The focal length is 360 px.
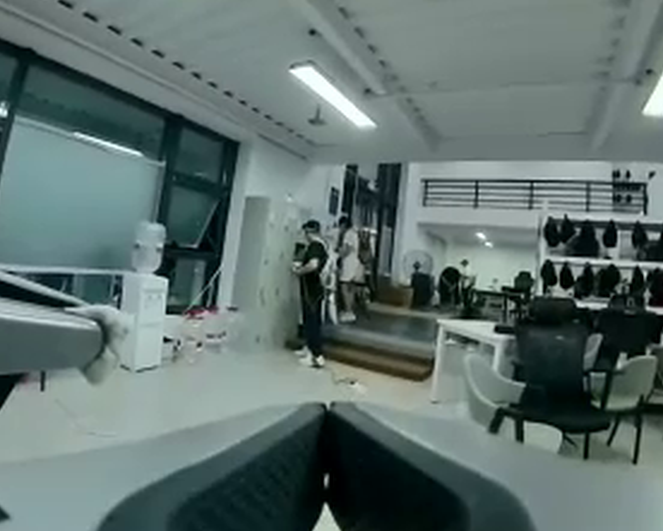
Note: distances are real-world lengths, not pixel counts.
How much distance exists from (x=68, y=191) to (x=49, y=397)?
1785 millimetres

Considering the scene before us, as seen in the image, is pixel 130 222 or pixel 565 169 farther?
pixel 565 169

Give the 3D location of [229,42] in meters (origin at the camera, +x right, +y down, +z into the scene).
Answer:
(-0.846, -1.819, 2.570)

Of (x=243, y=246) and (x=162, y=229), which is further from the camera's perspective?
(x=243, y=246)

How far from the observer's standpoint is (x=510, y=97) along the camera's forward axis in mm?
2940

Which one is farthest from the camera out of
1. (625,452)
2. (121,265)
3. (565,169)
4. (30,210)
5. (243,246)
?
(565,169)

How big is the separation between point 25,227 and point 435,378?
382.3 centimetres

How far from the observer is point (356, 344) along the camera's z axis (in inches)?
175.69

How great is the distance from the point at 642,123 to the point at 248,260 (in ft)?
14.617

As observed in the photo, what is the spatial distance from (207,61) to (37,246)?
224.5 centimetres

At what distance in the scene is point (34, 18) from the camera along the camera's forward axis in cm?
188.2

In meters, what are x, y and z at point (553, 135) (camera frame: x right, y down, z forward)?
(2.545, -1.439, 3.567)

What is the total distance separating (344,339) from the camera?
4.518 meters

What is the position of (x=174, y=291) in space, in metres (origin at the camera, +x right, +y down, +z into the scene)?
(-1.876, 0.337, 4.128)

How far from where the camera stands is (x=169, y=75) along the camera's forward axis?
2.995 metres

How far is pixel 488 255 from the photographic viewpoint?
547.9cm

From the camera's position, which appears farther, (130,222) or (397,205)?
(397,205)

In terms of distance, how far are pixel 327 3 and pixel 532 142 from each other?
296.1cm

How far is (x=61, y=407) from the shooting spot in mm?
1987

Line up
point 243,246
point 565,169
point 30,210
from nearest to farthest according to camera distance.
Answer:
1. point 30,210
2. point 243,246
3. point 565,169

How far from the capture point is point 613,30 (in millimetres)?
1693

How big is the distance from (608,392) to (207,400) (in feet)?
8.835

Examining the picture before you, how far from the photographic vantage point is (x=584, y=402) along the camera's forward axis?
1.952 metres
